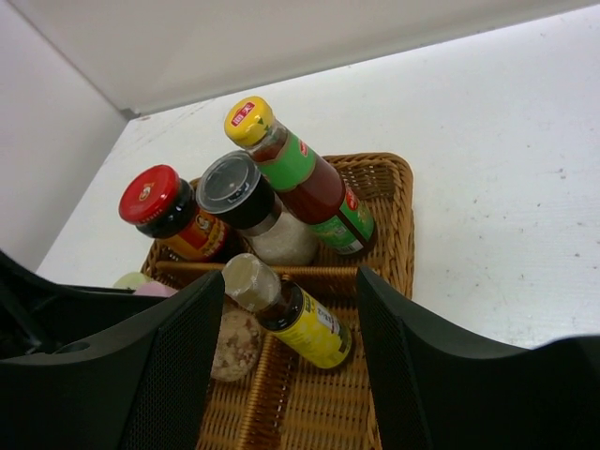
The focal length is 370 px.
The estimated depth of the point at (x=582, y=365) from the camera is 3.4 centimetres.
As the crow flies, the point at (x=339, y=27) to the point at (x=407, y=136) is 23.5 centimetres.
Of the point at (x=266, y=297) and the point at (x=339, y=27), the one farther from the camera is the point at (x=339, y=27).
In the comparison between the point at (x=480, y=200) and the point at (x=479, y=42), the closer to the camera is the point at (x=480, y=200).
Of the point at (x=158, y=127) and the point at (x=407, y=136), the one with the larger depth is the point at (x=158, y=127).
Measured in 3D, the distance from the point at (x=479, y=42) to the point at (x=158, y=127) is 57.0 centimetres.
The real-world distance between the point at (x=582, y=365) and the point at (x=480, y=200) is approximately 35.4 centimetres.
